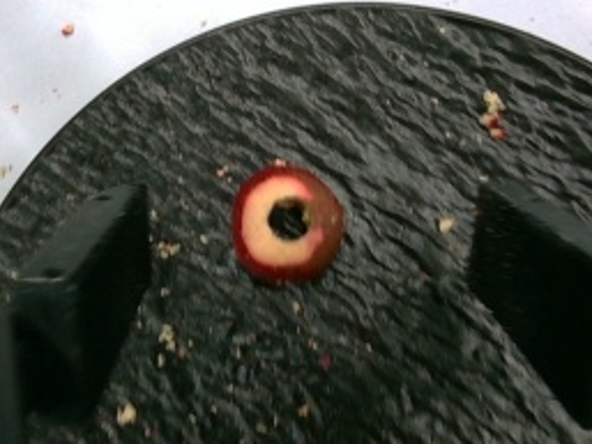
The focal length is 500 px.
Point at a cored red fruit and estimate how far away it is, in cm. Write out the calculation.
Pixel: (289, 217)
Endpoints: (287, 166), (287, 279)
Apparent size = 279 - 166 = 113 px
Physical size ≈ 2.7 cm
Depth = focal length × physical size / apparent size = 500 × 2.7 / 113 = 11.9 cm
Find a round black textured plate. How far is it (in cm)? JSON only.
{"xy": [367, 357], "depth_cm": 12.9}
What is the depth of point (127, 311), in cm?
8.2
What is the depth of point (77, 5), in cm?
17.4
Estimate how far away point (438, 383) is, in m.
0.12
